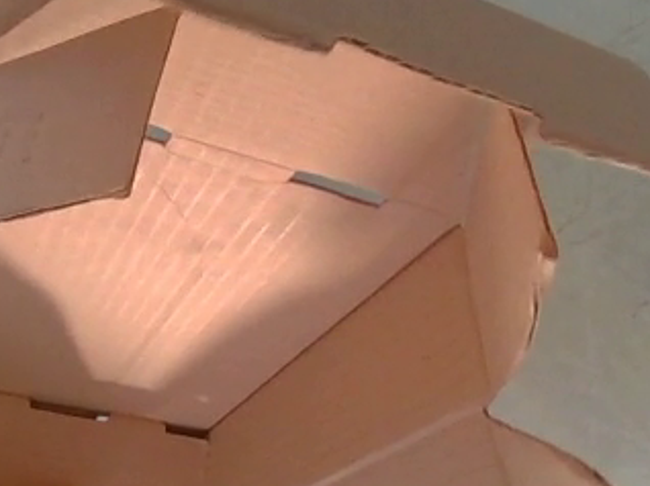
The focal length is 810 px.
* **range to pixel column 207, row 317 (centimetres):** 19.8
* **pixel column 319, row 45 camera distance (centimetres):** 8.4
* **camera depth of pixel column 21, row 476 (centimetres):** 23.2
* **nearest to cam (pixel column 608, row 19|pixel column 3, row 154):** pixel column 3, row 154
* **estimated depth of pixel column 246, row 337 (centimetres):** 20.8
